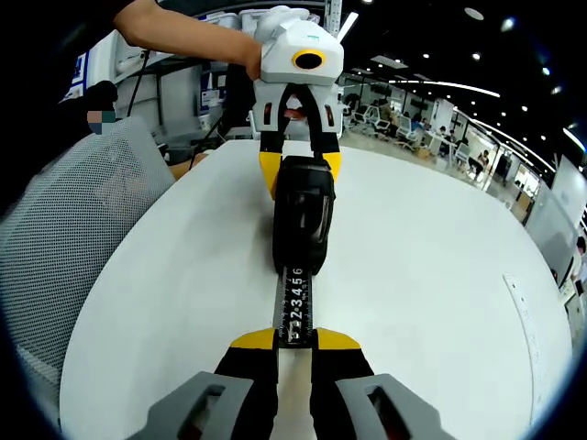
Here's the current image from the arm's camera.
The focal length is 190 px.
- point (449, 267) compared to the case seen at (304, 213), nearer: The case seen at (304, 213).
- foreground pick, point (150, 148) vs point (319, 197): Point (319, 197).
- foreground pick, point (325, 112) vs point (177, 371): Point (177, 371).
- more distant: point (211, 231) or point (389, 114): Point (389, 114).
- direct distance the case seen at (304, 213)–point (150, 148): 312 mm.
